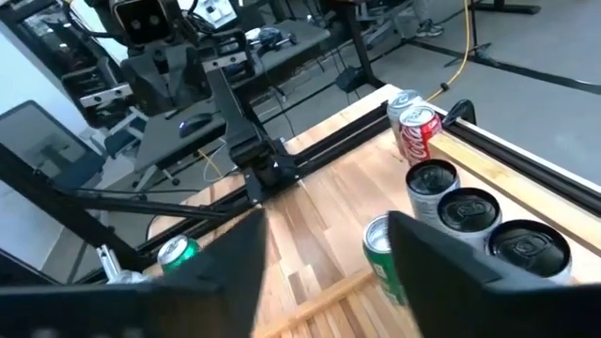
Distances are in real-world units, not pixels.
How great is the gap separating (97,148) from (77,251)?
3.155ft

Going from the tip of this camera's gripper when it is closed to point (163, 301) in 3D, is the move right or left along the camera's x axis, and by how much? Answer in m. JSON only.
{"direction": "left", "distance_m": 0.029}

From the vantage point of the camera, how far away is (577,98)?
1.634 m

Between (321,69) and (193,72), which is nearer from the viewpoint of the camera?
(193,72)

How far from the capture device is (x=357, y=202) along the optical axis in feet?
1.891

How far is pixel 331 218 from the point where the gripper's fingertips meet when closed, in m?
0.471

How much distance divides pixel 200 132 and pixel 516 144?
155.9 centimetres

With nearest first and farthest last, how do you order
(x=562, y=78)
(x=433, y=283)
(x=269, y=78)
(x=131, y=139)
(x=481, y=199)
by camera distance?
(x=433, y=283) → (x=481, y=199) → (x=269, y=78) → (x=562, y=78) → (x=131, y=139)

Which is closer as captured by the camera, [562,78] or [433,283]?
[433,283]

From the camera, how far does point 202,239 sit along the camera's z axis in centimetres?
68.2

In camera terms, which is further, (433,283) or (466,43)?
(466,43)

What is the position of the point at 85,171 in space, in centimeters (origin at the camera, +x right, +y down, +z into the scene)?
(-198.2, 2.8, 270.1)

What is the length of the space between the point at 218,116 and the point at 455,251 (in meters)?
1.024

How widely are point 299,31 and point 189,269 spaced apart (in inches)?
45.08

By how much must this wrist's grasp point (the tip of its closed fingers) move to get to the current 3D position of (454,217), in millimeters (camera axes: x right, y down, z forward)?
(130, 28, 179)

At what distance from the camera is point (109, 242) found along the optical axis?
0.632 m

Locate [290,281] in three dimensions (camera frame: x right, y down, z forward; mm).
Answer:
(-26, 188, 505)

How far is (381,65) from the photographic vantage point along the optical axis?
2.925 m

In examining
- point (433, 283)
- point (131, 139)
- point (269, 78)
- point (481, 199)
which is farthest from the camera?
point (131, 139)

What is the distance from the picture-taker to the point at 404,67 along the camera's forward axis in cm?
270.2

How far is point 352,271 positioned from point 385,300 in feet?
0.228

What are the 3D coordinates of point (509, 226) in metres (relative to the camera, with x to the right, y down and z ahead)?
(0.174, 0.050, 0.257)

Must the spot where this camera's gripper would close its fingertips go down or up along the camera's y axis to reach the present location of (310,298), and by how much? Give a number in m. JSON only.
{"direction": "down", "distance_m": 0.182}

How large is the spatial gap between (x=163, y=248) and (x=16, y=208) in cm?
330.3

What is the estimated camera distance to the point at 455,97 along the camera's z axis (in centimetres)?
207.8

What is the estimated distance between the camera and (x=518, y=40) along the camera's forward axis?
2278 mm

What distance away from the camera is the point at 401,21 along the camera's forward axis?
315.0 cm
